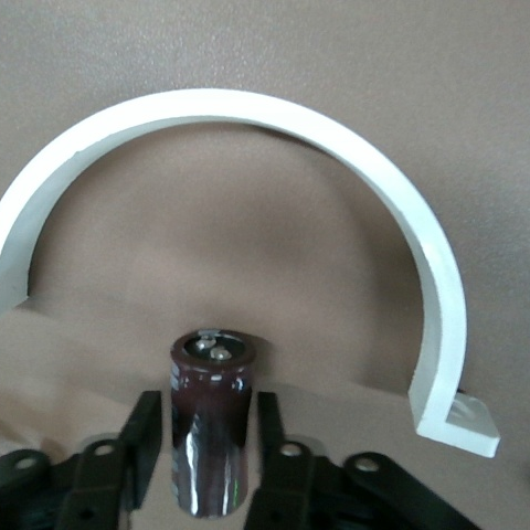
Input: Move the jaws to point at the white bracket @ [453, 419]: how far each way in centimetres? Answer in JSON. Count left and up as positive.
Output: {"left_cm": -8.2, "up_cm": 1.6}
Input: Move the jaws to point at the dark brown capacitor @ [212, 359]: how far each way in centimetres? Answer in JSON. Use signs: + is left and up.
Output: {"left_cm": -0.3, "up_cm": 3.4}
